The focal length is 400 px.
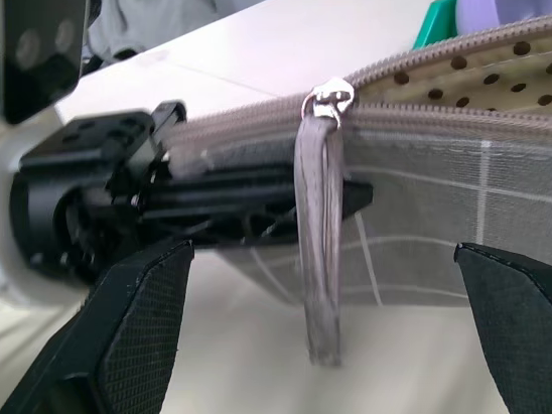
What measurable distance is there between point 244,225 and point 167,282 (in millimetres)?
49

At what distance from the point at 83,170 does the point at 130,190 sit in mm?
15

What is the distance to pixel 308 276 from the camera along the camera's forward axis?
0.110 metres

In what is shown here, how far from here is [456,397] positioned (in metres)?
0.167

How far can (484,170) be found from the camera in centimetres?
12.0

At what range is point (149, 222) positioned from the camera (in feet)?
0.429

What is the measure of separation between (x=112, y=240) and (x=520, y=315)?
0.121 m

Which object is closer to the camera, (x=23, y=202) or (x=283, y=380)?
(x=23, y=202)

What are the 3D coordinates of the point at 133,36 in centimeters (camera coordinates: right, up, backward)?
(-36.3, 43.3, -102.7)

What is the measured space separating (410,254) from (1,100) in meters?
0.147

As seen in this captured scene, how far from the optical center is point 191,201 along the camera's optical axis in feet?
0.418

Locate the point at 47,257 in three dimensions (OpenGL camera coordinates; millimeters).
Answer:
(-72, -16, -125)

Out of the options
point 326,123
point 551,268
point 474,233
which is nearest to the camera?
point 551,268

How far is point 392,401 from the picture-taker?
170mm

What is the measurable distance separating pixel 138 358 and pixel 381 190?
0.095m

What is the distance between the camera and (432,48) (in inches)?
4.42

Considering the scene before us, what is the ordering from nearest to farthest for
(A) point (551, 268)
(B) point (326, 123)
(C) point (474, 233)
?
(A) point (551, 268), (B) point (326, 123), (C) point (474, 233)

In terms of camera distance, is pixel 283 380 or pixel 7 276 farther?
pixel 283 380

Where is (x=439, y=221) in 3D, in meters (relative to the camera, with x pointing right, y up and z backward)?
(0.059, -0.005, -0.141)

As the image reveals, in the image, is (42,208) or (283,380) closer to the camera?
(42,208)

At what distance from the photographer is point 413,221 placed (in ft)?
0.471

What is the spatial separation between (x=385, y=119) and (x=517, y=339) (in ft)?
0.214

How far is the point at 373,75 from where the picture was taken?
11.4 centimetres
